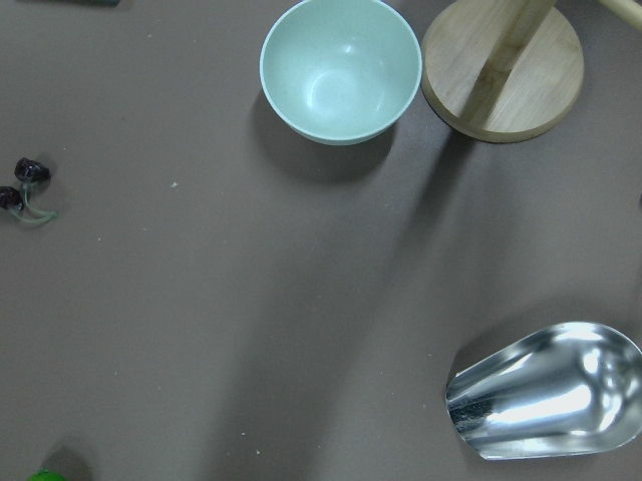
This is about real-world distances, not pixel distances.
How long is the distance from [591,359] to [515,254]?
0.102 m

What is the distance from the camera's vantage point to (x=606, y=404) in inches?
14.12

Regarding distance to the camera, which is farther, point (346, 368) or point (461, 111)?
point (461, 111)

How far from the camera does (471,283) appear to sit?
40.4cm

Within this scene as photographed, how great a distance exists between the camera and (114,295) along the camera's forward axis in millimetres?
415

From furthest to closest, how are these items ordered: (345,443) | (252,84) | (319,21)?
1. (252,84)
2. (319,21)
3. (345,443)

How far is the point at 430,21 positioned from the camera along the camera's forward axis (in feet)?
1.483

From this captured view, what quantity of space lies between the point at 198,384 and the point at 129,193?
0.185 m

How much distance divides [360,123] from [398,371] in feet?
0.725

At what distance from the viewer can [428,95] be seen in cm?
43.2

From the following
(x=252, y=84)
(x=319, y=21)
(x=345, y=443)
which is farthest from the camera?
(x=252, y=84)

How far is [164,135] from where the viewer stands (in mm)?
441

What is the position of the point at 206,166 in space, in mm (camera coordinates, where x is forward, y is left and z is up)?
(433, 108, 68)

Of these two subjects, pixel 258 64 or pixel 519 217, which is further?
pixel 258 64

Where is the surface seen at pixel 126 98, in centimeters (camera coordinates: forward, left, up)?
(44.9, 18.9, 13.6)

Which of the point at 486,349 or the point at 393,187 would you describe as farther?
the point at 393,187

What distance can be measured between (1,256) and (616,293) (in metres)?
0.550

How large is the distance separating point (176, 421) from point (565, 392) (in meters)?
0.320

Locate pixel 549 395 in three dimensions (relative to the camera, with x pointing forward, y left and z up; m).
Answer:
(0.370, -0.181, -0.125)

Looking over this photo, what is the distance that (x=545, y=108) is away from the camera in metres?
0.418

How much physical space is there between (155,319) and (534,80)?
40.3 cm

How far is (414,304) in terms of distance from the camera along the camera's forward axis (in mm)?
403

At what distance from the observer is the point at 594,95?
43.0cm
